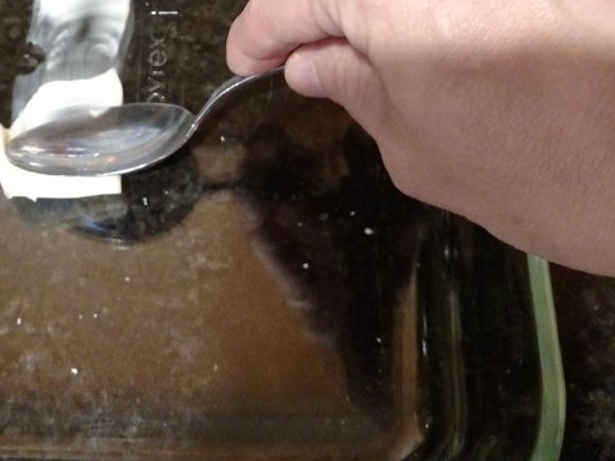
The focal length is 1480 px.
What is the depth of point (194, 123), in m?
0.504
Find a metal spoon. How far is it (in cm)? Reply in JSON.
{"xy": [116, 136], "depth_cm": 50.6}
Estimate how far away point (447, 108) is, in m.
0.384
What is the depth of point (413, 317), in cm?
47.5
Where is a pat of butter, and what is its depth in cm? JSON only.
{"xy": [73, 39], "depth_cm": 52.6}
